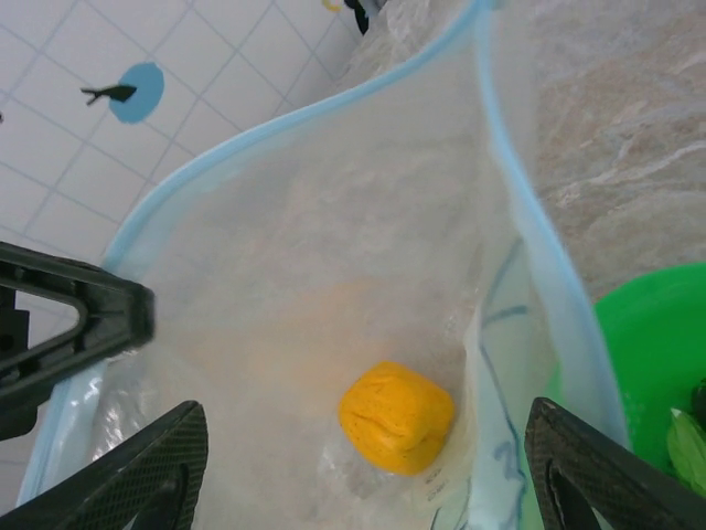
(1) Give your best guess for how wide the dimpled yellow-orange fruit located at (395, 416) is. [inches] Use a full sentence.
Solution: The breadth of the dimpled yellow-orange fruit located at (395, 416) is about 3.0 inches.
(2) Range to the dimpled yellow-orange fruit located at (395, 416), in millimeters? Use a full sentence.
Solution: Relative to the camera, the dimpled yellow-orange fruit located at (395, 416) sits at a depth of 284 millimeters.
